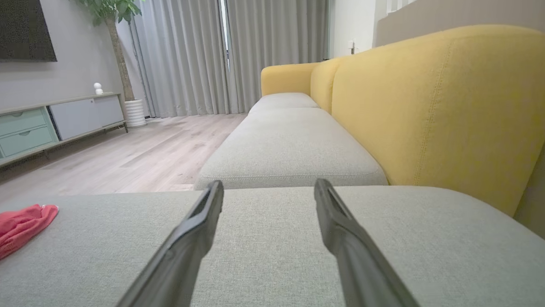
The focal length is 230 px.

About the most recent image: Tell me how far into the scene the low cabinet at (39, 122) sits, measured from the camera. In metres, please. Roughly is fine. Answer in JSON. {"result_m": 1.79}
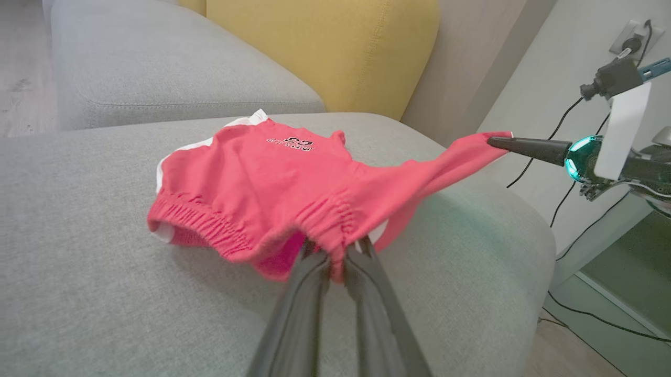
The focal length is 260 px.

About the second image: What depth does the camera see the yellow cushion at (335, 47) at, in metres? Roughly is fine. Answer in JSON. {"result_m": 0.72}
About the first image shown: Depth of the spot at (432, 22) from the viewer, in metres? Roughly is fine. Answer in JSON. {"result_m": 1.00}
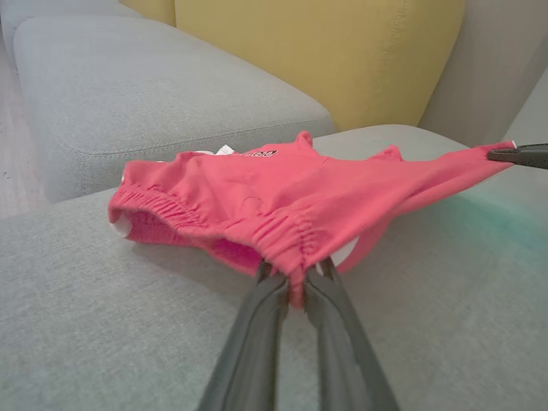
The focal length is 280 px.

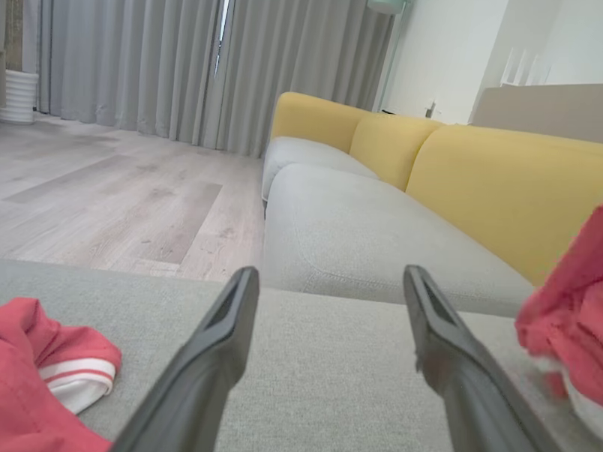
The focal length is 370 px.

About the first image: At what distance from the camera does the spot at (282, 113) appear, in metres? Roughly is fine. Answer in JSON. {"result_m": 1.33}
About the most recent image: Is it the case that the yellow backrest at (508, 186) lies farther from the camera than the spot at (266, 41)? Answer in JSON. {"result": false}
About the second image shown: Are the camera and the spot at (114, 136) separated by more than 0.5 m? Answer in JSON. {"result": false}
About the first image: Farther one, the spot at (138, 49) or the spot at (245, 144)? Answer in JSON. {"result": "spot at (138, 49)"}
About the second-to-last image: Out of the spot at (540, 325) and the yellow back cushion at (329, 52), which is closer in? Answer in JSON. {"result": "spot at (540, 325)"}
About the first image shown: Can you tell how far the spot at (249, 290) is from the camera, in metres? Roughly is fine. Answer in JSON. {"result_m": 0.24}
